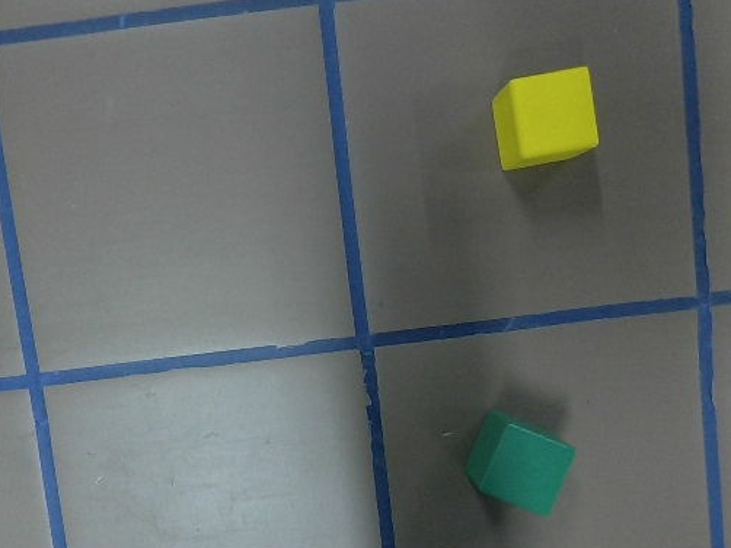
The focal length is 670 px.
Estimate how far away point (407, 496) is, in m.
0.493
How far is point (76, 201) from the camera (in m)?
0.475
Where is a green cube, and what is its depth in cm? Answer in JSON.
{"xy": [519, 465], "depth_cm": 44.7}
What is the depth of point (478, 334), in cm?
48.1
